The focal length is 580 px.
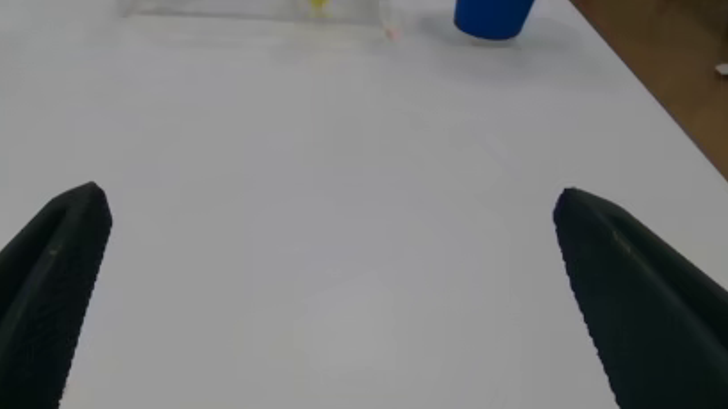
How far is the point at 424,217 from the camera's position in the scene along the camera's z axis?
34.0 centimetres

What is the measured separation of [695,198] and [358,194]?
21.1 centimetres

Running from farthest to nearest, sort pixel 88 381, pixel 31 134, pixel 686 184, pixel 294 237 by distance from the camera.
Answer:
pixel 686 184
pixel 31 134
pixel 294 237
pixel 88 381

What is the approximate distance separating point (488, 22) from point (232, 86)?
228mm

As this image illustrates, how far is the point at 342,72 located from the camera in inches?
17.99

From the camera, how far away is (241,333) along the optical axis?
0.261 meters

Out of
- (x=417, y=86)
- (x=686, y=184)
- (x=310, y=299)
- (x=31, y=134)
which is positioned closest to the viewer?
(x=310, y=299)

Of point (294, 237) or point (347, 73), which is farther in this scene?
point (347, 73)

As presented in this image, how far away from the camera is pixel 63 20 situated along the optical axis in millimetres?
475

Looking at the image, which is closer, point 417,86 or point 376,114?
point 376,114

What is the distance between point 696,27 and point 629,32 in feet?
1.099

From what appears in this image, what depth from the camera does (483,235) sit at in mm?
334

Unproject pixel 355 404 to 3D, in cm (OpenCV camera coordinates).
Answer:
(-0.4, 8.5, 24.2)

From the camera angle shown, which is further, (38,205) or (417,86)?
(417,86)

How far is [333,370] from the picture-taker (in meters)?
0.253

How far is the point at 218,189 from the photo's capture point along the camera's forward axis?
33.6cm

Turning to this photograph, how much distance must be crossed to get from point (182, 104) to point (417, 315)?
0.230 m

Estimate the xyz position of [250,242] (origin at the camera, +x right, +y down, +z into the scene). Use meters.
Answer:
(-0.062, 0.021, 0.306)

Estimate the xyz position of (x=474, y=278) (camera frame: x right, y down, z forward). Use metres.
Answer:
(0.056, 0.039, 0.308)

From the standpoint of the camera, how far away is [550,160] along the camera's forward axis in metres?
0.398

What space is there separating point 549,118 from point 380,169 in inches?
5.78

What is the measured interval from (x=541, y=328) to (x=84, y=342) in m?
0.215

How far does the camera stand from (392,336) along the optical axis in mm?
272
